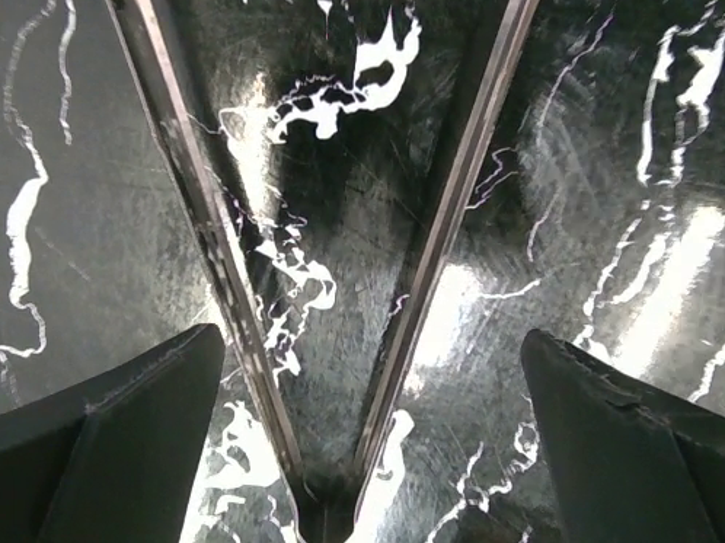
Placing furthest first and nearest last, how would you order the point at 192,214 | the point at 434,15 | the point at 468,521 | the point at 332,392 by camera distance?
the point at 468,521
the point at 332,392
the point at 192,214
the point at 434,15

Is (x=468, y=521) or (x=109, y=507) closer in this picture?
(x=109, y=507)

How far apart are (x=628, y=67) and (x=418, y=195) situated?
0.070m

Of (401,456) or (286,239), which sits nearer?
(286,239)

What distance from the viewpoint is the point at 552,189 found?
17.4cm

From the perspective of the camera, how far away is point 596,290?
0.609 feet

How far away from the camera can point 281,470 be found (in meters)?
0.222

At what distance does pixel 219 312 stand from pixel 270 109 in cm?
7.1

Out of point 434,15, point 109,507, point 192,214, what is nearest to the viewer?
point 109,507

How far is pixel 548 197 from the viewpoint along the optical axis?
0.573 ft

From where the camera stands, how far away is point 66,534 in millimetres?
78

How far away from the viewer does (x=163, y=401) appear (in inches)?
4.43

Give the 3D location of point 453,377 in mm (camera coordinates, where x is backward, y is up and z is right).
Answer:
(-201, -38, 33)

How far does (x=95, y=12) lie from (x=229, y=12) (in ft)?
0.126

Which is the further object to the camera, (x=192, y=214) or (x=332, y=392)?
(x=332, y=392)

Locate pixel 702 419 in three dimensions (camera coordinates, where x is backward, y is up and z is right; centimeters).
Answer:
(-8.7, -2.4, 5.4)

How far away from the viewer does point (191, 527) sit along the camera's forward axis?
23.6cm

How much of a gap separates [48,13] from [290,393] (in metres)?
0.141

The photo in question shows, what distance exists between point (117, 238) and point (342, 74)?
9.1 cm

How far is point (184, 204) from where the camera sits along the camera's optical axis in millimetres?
182

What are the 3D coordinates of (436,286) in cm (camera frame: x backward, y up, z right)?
(-18.8, -0.5, 2.5)

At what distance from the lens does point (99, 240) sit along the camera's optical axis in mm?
189

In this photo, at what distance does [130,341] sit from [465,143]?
134mm
